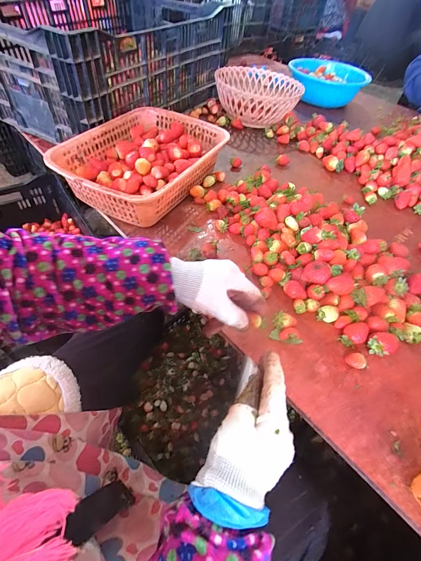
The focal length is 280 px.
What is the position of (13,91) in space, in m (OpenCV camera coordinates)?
(-0.462, -0.443, 0.663)

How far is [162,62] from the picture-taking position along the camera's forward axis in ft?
2.27

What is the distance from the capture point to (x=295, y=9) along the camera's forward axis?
1940 millimetres

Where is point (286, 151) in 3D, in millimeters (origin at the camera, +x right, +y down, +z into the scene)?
(206, -350, 766)

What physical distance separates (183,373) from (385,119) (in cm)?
106.3

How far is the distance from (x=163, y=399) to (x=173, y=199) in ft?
1.32

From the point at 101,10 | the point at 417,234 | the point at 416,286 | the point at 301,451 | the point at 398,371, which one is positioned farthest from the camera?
the point at 101,10

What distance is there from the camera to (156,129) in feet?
2.28

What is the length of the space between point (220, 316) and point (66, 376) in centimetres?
23.3

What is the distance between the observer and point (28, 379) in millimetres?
378

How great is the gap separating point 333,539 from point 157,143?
0.96m

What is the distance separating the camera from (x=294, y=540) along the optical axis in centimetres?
31.1

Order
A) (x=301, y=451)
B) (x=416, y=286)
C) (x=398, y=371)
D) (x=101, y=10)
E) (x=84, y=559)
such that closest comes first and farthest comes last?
1. (x=84, y=559)
2. (x=398, y=371)
3. (x=416, y=286)
4. (x=301, y=451)
5. (x=101, y=10)

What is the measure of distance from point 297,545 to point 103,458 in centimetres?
25.2

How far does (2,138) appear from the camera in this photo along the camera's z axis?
4.212 feet

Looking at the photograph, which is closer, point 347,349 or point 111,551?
point 111,551

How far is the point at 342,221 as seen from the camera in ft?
1.74

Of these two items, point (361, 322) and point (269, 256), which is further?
point (269, 256)

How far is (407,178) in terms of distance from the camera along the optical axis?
0.65m

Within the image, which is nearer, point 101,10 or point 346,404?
point 346,404

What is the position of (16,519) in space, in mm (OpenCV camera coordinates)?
(-98, 120, 142)

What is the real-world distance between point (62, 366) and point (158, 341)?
1.091 ft

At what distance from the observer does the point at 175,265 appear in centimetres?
31.0
